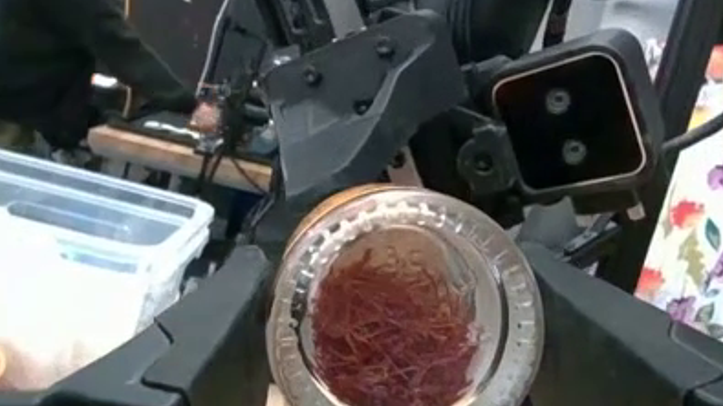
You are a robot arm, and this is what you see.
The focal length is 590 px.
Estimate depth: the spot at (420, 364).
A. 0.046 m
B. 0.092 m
B
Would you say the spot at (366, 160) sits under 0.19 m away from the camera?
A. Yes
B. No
A
